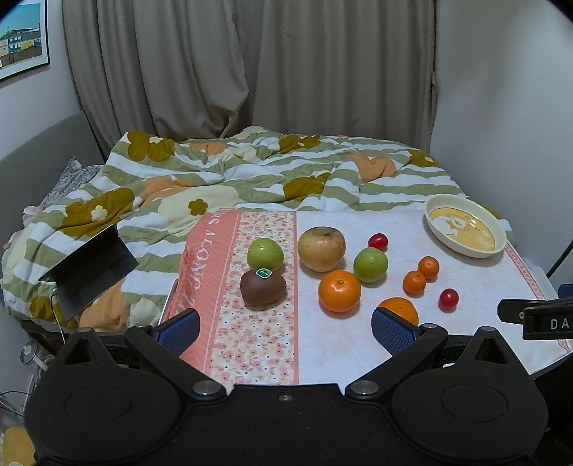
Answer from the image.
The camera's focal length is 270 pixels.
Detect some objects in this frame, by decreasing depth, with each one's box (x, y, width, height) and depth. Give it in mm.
beige curtain: [63, 0, 372, 152]; 1099 mm
striped floral blanket: [2, 127, 464, 203]; 929 mm
white round bowl: [424, 194, 83, 64]; 528 mm
red cherry tomato: [368, 233, 21, 18]; 436 mm
green apple: [247, 238, 37, 33]; 389 mm
orange fruit: [418, 256, 21, 24]; 380 mm
green apple: [353, 247, 35, 37]; 374 mm
orange fruit: [403, 270, 23, 25]; 361 mm
brown kiwi: [240, 269, 47, 37]; 353 mm
orange fruit: [318, 270, 43, 43]; 338 mm
red cherry tomato: [438, 289, 21, 21]; 338 mm
orange fruit: [378, 297, 41, 29]; 302 mm

